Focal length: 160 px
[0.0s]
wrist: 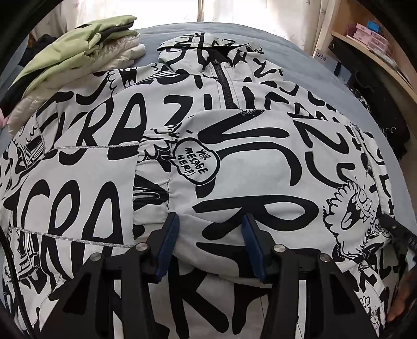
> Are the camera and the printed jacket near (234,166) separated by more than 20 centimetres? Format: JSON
{"result": false}
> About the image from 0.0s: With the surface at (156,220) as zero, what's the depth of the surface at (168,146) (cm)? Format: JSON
{"result_cm": 3.1}
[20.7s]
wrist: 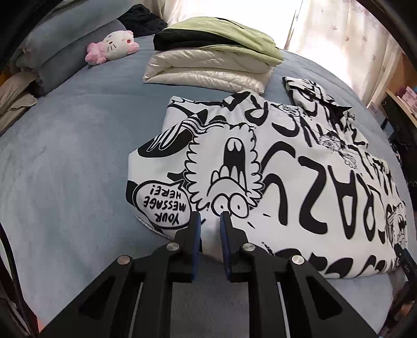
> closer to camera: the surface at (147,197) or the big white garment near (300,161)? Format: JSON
{"result": "surface at (147,197)"}
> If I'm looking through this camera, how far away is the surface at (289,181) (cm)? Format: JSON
{"result_cm": 15.5}
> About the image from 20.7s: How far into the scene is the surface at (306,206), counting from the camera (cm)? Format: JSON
{"result_cm": 13.9}
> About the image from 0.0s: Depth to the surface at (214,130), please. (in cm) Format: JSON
{"result_cm": 16.3}
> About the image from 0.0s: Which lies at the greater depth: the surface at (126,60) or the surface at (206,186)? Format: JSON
{"result": "surface at (126,60)"}
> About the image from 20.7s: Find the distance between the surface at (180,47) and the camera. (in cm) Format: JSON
{"result_cm": 24.3}
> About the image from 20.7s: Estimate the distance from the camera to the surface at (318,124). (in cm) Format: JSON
{"result_cm": 25.9}
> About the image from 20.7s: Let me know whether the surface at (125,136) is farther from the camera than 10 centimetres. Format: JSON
{"result": true}
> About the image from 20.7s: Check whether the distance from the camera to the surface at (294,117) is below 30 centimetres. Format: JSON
{"result": true}
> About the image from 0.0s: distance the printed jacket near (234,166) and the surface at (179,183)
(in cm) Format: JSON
{"result_cm": 5.0}
